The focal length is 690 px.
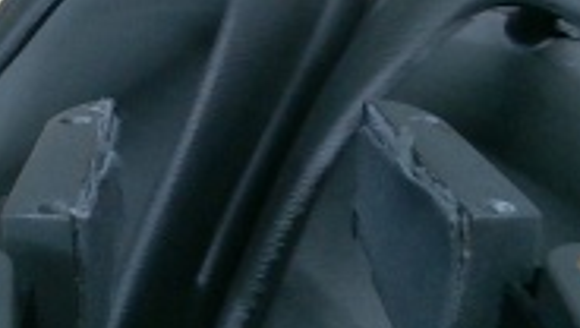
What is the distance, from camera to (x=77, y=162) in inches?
3.14

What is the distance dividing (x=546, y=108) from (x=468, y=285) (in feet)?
0.336

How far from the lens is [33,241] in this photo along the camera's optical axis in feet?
0.225

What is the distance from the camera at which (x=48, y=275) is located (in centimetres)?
6.9

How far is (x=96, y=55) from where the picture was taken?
17.5 cm

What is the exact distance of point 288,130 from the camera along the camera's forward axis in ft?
0.484

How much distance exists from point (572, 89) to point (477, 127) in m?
0.022

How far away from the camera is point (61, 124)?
0.089 m

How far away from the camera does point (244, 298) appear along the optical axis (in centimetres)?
12.5

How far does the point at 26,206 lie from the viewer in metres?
0.070

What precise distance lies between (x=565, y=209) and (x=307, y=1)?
0.239 feet

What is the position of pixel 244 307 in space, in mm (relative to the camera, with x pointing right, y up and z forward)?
(-9, -25, 124)

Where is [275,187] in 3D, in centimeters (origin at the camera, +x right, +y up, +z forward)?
(-0.3, -0.5, 13.9)

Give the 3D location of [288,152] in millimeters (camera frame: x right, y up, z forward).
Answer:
(-1, 2, 146)

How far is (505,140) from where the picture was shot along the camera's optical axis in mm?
169
